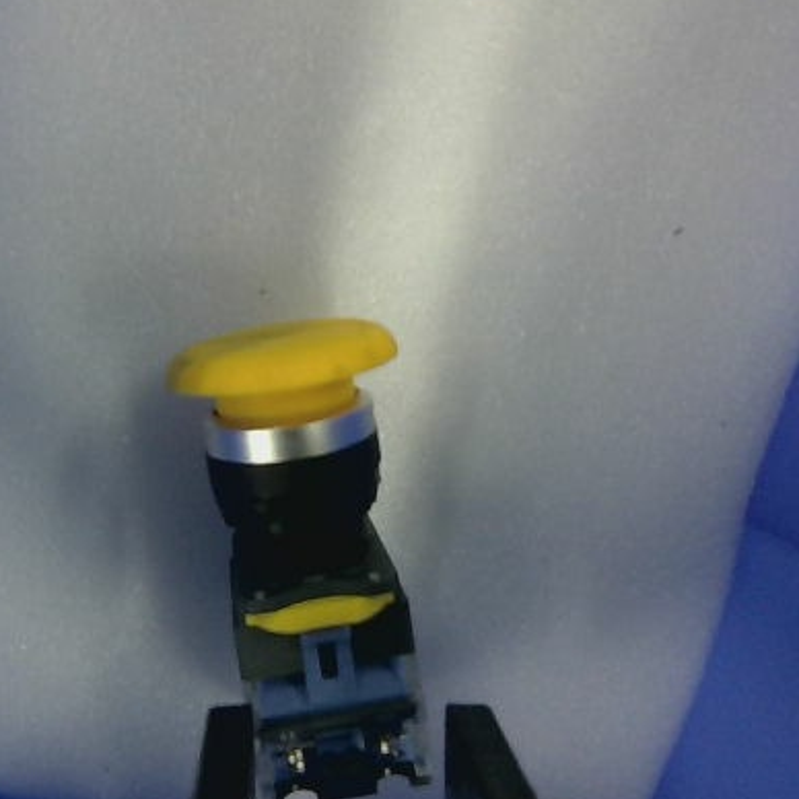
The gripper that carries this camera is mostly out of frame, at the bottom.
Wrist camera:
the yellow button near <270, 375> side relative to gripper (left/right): left
